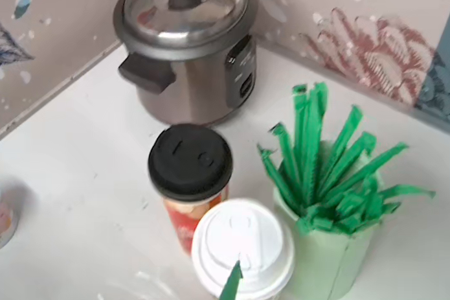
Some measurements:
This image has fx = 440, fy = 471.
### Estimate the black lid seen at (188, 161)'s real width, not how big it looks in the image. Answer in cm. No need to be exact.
8 centimetres

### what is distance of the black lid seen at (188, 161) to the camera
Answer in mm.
437 millimetres

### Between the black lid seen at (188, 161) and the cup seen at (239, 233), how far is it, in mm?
89 millimetres

